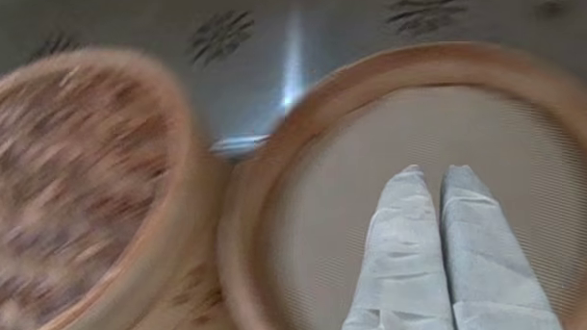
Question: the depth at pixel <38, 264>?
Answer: 44.3 cm

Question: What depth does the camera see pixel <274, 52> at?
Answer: 73.6 cm

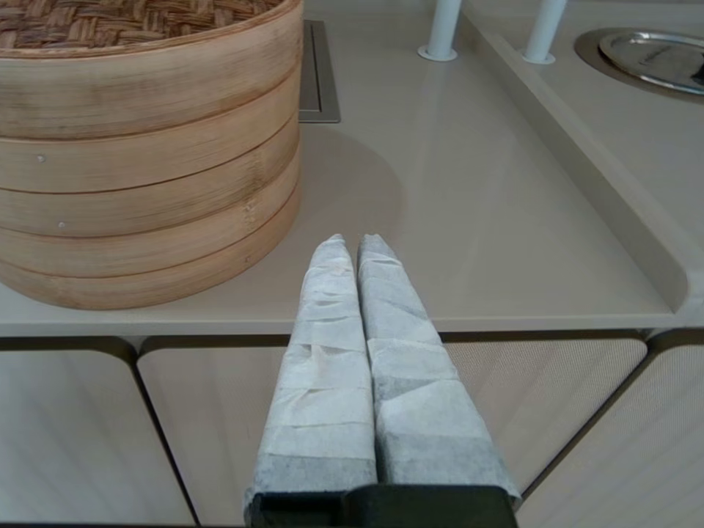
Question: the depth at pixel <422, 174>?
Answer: 46.8 cm

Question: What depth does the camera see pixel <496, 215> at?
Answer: 43.0 cm

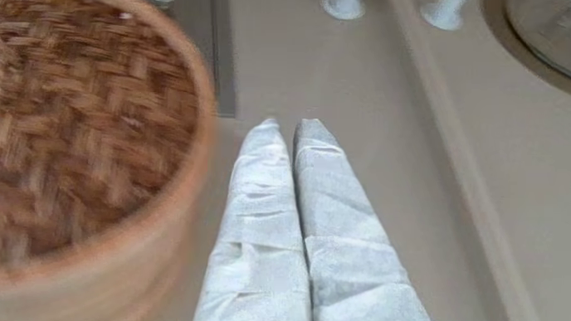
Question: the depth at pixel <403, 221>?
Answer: 55.9 cm

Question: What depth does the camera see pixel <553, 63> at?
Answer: 78.4 cm

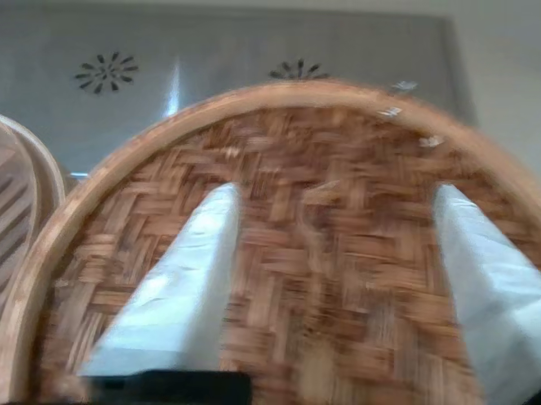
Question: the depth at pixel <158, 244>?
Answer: 19.2 cm

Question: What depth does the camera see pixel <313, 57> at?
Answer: 51.6 cm

